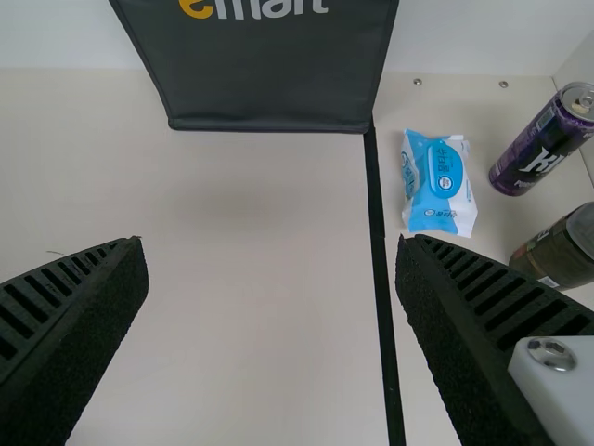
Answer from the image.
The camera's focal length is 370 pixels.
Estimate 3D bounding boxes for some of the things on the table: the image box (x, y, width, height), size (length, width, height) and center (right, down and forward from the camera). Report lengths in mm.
blue wet wipes pack: [401, 129, 76, 108], [137, 89, 61], [182, -53, 475] mm

